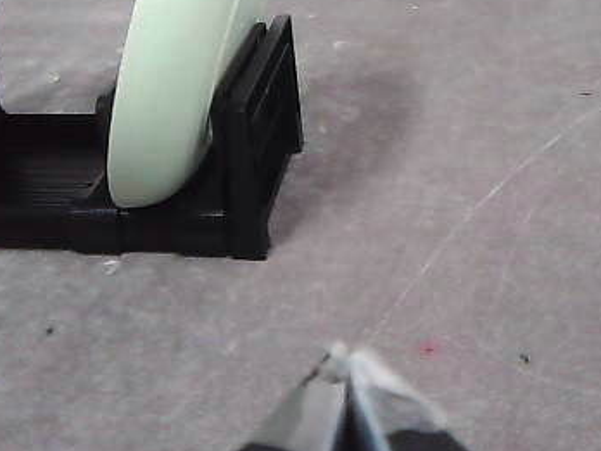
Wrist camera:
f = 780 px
1. what is distance between the surface at (240, 163) and the surface at (380, 304)
I need it in inches.
3.4 inches.
2. State how much farther from the camera the surface at (365, 66) is than the surface at (225, 303). I need it in inches.
8.0 inches.
3. Along the viewing direction, how far away is the surface at (539, 368)? I need it in inches.
11.5 inches.
4. Along the viewing direction, how far away is the surface at (380, 304)? I need it in inches.
13.0 inches.
5. How far into the scene is the surface at (161, 37), counting from the camera? I need it in inches.
10.9 inches.
6. Along the viewing direction, how far away is the surface at (240, 163)? I need it in inches.
13.5 inches.
7. How far from the surface at (225, 303) is the surface at (365, 66)? I need it in inches.
10.3 inches.
